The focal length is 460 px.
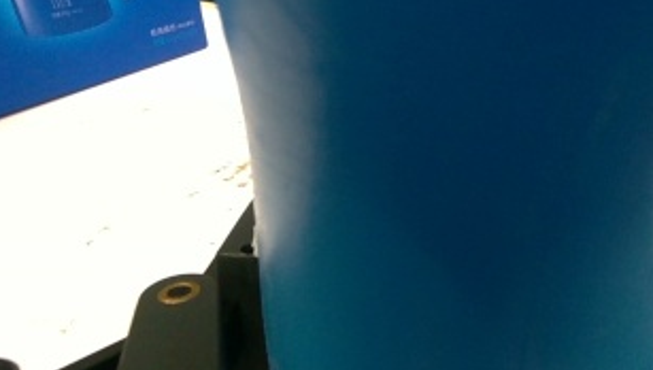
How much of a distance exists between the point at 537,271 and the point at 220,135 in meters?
0.283

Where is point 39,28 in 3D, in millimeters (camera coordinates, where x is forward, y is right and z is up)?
(358, -209, 115)

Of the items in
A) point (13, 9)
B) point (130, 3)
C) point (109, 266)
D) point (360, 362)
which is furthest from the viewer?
point (130, 3)

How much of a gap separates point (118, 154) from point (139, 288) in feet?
0.423

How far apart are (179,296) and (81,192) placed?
0.689 feet

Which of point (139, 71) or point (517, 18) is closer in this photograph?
point (517, 18)

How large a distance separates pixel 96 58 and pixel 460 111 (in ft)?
1.375

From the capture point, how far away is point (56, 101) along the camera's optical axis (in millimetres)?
380

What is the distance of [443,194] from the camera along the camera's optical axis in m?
0.044

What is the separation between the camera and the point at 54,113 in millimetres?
359

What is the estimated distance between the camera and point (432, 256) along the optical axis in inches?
1.88

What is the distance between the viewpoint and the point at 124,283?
0.655 feet

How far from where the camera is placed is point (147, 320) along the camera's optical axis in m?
0.074

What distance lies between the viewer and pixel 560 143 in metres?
0.040

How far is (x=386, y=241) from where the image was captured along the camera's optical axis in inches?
1.94

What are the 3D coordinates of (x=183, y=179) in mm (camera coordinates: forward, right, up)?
(266, -78, 3)

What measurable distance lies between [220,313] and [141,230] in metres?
0.169

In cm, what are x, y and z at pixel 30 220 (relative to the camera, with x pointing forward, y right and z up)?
(24.6, -14.7, -1.8)

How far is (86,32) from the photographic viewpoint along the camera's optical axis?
1.262ft

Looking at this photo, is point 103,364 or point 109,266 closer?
point 103,364

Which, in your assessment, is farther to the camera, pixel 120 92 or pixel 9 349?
pixel 120 92

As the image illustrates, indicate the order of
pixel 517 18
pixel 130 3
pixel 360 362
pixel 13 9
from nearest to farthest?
1. pixel 517 18
2. pixel 360 362
3. pixel 13 9
4. pixel 130 3

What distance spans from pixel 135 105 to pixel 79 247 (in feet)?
0.551
